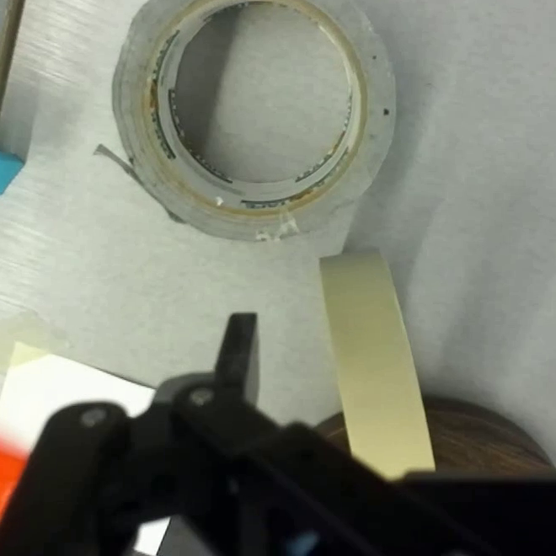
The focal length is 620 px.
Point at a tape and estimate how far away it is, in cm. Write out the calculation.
Position in the image: (237, 209)
Opposite edges: (121, 135), (388, 58)
Span in the image = sqrt((388 - 121)^2 + (135 - 58)^2) = 278 px
Physical span: about 9.6 cm
Distance = focal length * physical span / span in the image = 620 * 9.6 / 278 = 21.4 cm
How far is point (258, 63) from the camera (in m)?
0.255
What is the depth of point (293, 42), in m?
0.252
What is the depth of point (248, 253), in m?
0.284
